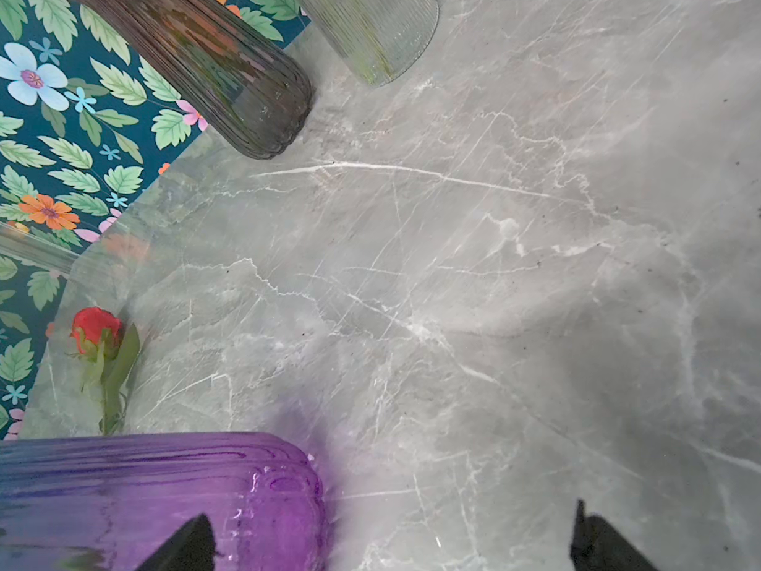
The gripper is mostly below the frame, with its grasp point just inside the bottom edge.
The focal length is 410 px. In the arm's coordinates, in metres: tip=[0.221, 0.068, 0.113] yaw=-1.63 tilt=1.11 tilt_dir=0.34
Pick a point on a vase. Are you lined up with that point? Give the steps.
Vase: at (230, 72)
Where the gripper would land if lowered vertically: (550, 539)
Gap right in the image ≈ -0.182 m
Gap up in the image ≈ 0.340 m
Image right, in the arm's axes = (cos(yaw), sin(yaw)) = (cos(-1.63), sin(-1.63)) = (-0.059, -0.998)
Image up, in the arm's axes = (-sin(yaw), cos(yaw)) = (0.998, -0.059)
Move = gap right × image right + gap up × image up = -0.182 × (-0.059, -0.998) + 0.340 × (0.998, -0.059) = (0.350, 0.162) m
New position = tip + move = (0.221, 0.068) + (0.350, 0.162) = (0.571, 0.230) m
Length of the move = √(0.350² + 0.162²) = 0.386 m
Lined up (within 0.02 m)? 0.386 ≥ 0.02, so no
